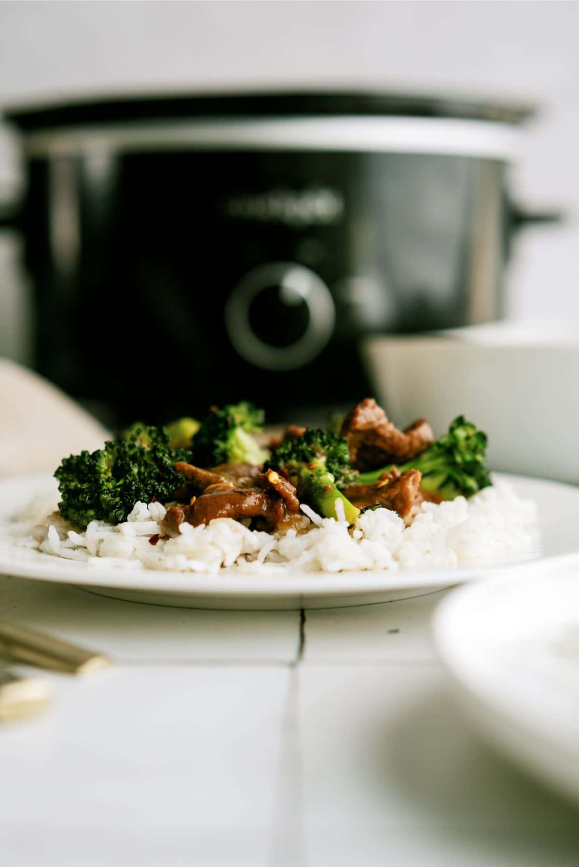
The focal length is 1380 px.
Pixel (494,227) and the beef and broccoli over rice at (282,498) sit about 47.6 cm from each other.
The broccoli floret at (449,462) and the slow cooker lid rim at (260,108) sit about 37.1 cm from each other.
The slow cooker dial at (280,316) and the rice at (307,542) sit about 41.7 cm from each other.
The sliced beef at (238,505) and pixel (475,552) sit about 8.1 cm from each other.
Pixel (505,447) and pixel (360,553) sit about 22.7 cm from each other.
In terms of distance to the camera, between the beef and broccoli over rice at (282,498) and the slow cooker lid rim at (260,108) the larger belongs to the slow cooker lid rim.
Between the sliced beef at (238,505) and the broccoli floret at (449,462), the one lying at greater depth is the broccoli floret.
